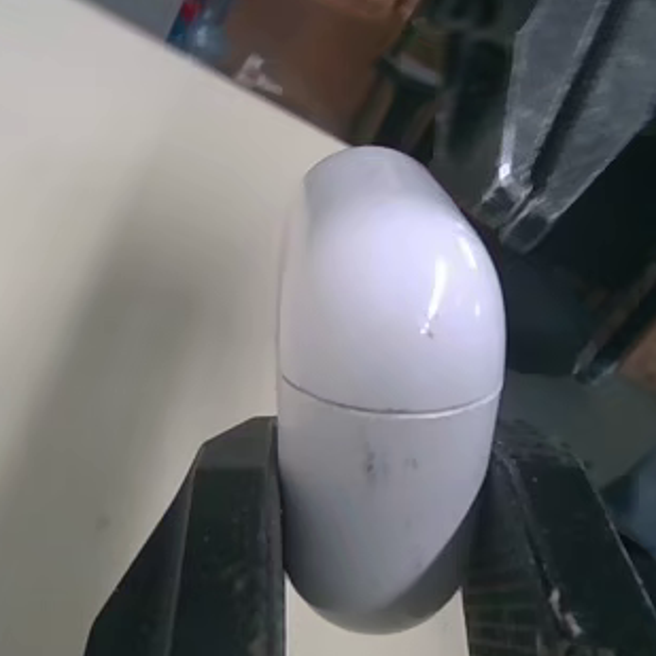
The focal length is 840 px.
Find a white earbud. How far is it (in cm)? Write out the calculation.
Position in the image: (391, 298)
Opposite edges: (279, 389), (499, 389)
Size in pixels = 499 - 279 = 220 px
Actual size ≈ 1.9 cm
Distance from the camera = focal length * actual size / size in pixels = 840 * 1.9 / 220 = 7.3 cm
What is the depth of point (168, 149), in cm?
38.7
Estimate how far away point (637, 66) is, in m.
0.090
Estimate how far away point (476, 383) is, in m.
0.071
